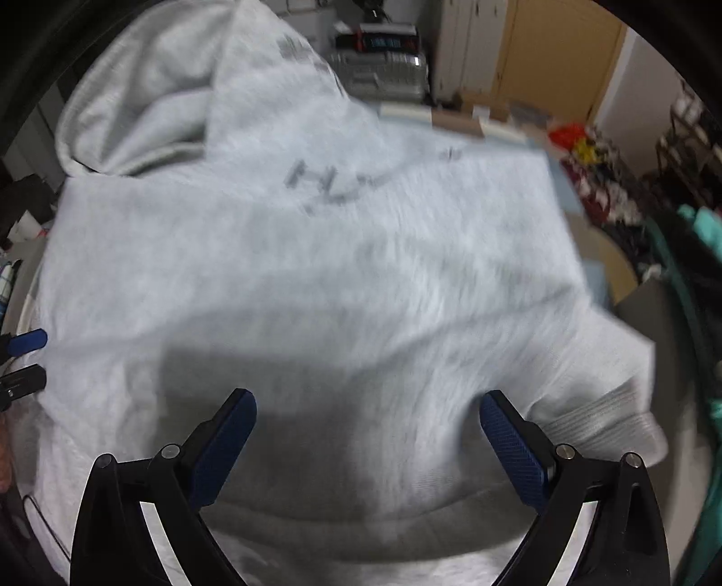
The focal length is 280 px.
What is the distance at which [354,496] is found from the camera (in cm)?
9.8

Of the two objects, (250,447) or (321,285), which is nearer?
(250,447)

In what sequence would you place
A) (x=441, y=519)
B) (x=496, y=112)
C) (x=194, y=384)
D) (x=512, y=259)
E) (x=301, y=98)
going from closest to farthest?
(x=441, y=519) → (x=194, y=384) → (x=512, y=259) → (x=301, y=98) → (x=496, y=112)

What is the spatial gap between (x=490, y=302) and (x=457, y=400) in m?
0.05

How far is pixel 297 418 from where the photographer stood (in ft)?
0.37

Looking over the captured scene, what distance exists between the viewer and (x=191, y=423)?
0.353 ft

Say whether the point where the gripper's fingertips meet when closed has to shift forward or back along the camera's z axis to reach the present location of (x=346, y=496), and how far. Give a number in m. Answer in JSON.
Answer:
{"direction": "back", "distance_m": 0.031}

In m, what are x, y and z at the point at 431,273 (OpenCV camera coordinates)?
(0.034, -0.021, 0.146)

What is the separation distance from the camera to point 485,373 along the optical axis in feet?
0.37

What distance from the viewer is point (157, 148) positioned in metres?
0.16

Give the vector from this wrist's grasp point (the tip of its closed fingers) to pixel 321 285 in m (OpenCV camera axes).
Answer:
(-0.027, -0.051, 0.018)

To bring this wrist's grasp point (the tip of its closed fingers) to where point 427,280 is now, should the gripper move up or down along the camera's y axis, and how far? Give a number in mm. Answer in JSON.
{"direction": "up", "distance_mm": 53}

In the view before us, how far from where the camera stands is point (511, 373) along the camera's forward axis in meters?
0.11

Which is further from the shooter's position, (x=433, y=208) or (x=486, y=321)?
(x=433, y=208)

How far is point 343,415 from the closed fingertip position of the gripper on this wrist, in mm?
21

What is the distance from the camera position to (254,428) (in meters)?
0.11

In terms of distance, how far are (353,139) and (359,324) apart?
0.19 m

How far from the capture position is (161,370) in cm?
11.8

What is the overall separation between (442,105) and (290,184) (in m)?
1.25

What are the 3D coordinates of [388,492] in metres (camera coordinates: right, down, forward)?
(0.008, 0.075, 0.098)

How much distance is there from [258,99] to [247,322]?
0.20m

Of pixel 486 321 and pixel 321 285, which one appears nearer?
pixel 486 321

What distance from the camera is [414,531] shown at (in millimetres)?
90

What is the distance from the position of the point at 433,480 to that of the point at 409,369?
0.05 meters

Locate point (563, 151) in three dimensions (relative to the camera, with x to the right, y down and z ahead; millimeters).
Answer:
(979, -812, 969)

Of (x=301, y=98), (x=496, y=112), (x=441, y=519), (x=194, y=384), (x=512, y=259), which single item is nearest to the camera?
(x=441, y=519)

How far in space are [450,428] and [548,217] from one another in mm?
158
